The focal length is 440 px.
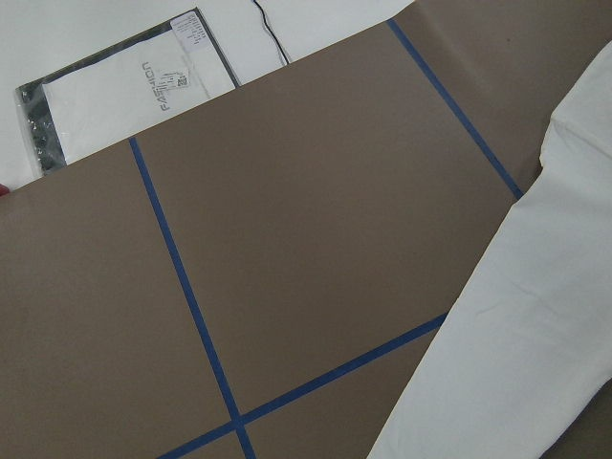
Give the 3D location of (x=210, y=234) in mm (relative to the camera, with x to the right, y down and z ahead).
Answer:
(-118, 3, 549)

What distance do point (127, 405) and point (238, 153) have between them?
328 millimetres

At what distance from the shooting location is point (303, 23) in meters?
0.78

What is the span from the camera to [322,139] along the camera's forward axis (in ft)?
1.90

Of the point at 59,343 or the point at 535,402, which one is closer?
the point at 535,402

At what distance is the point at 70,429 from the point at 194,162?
34.4cm

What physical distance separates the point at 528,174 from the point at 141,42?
2.246ft

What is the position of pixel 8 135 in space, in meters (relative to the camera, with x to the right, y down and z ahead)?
(-0.516, -0.167, 0.765)

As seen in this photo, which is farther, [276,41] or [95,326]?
[276,41]

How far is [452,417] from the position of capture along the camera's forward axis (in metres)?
0.45

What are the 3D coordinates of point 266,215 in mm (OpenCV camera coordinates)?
(-50, -20, 550)

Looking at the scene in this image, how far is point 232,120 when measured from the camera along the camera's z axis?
1.981 ft

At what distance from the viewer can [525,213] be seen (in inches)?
20.24

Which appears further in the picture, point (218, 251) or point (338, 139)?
point (338, 139)

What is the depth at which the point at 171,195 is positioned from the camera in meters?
0.57

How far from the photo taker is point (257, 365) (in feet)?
1.60

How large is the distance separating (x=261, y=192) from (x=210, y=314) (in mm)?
161

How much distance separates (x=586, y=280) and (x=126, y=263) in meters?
0.53

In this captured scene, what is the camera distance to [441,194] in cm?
53.5

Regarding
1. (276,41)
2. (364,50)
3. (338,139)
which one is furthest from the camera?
(276,41)

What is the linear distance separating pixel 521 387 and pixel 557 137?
0.987ft

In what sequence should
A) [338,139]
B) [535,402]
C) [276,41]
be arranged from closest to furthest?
[535,402] < [338,139] < [276,41]

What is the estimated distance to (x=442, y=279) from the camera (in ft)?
1.64
